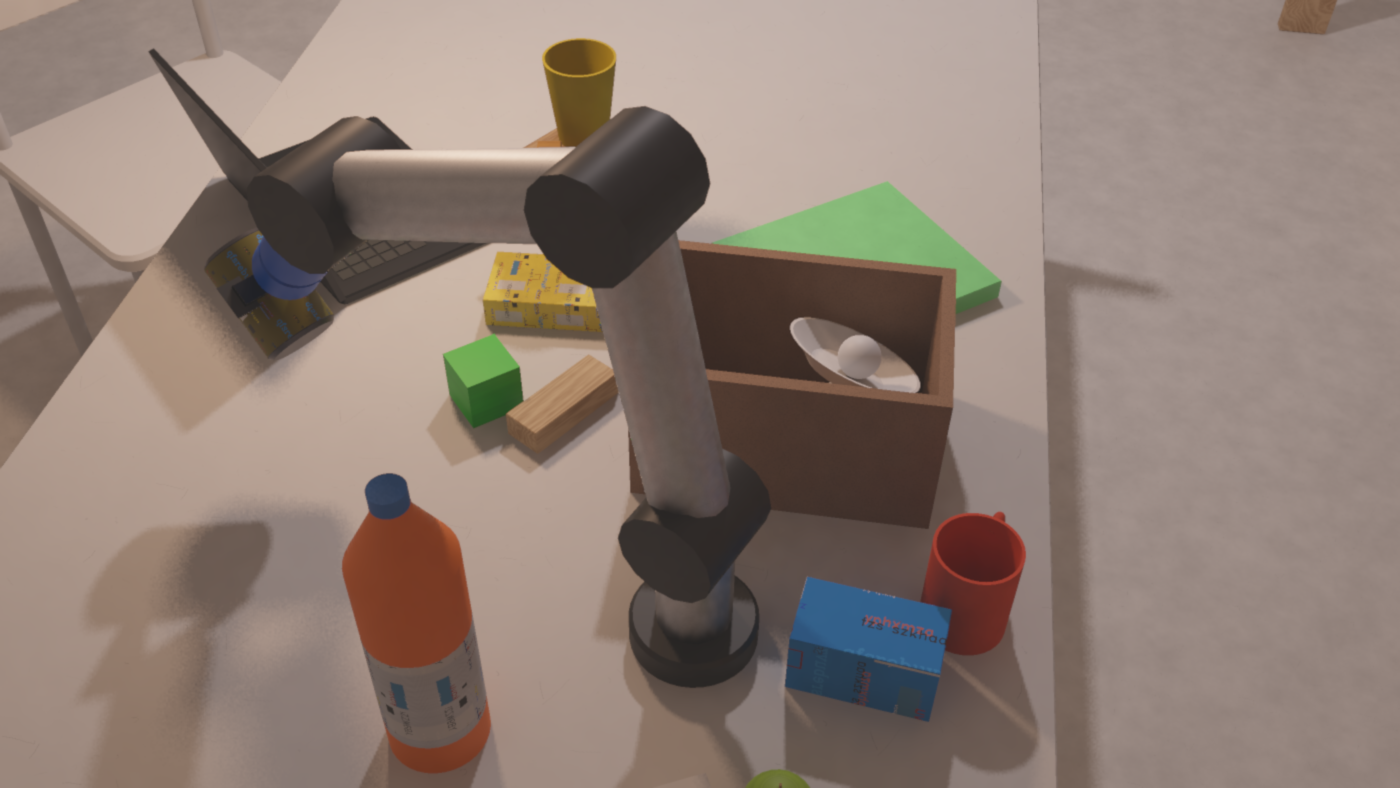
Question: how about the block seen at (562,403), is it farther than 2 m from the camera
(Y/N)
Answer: N

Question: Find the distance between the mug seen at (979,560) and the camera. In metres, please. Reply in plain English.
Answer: Roughly 1.25 m.

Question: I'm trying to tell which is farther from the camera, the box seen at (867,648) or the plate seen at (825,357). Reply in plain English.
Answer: The plate, by depth.

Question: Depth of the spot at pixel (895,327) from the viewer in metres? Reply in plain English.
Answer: I'd estimate 1.41 m.

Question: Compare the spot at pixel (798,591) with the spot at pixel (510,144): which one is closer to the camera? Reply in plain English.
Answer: I'd say the spot at pixel (798,591).

